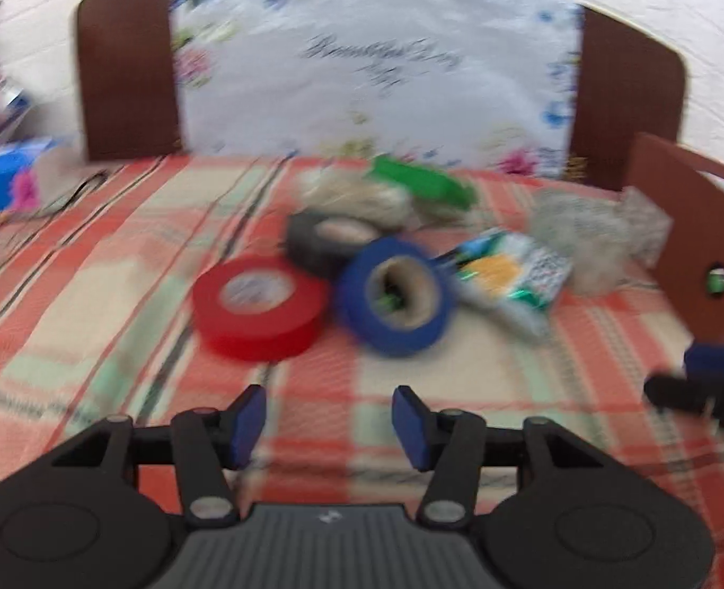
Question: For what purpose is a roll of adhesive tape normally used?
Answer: Binding, sealing or insulating items

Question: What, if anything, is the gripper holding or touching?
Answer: The gripper is not holding anything, as the space between its fingers is empty.

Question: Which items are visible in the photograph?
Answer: Tape rolls, shiny packet, clear plastic, green object, patterned cloth, chair

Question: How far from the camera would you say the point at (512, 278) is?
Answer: roughly 21.1 cm

